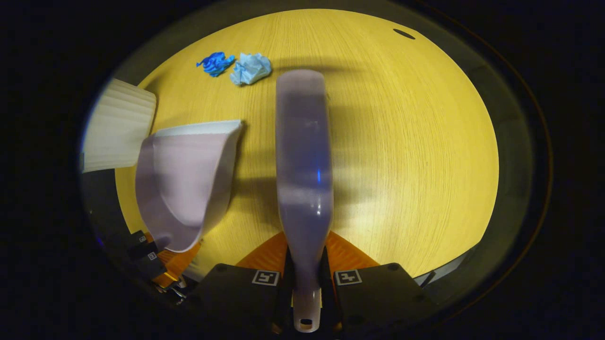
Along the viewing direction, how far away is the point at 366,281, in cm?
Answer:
I'd say 5.4 cm.
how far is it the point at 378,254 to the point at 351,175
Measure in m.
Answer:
Looks like 0.120 m.
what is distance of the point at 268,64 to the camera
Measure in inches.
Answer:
Approximately 5.1 in.
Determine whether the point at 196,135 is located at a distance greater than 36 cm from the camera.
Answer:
No
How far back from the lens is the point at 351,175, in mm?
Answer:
Maybe 139 mm.
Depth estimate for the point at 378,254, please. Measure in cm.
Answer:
It's 14.4 cm away.
